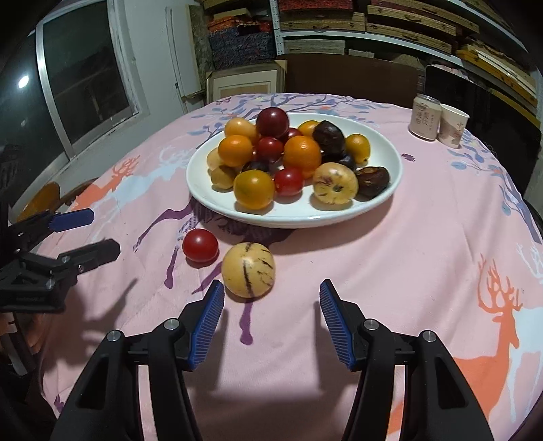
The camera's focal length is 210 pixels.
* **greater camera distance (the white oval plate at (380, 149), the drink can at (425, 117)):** The drink can.
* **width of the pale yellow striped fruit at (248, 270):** 1.5 inches.
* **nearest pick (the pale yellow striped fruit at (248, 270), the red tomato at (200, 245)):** The pale yellow striped fruit.
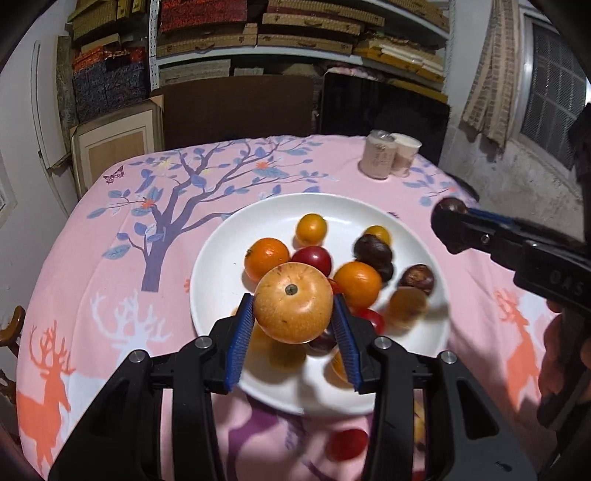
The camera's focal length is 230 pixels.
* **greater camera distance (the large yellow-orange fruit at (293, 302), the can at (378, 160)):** The can.
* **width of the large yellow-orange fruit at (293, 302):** 1.6 inches.
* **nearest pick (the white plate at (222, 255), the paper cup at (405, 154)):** The white plate.
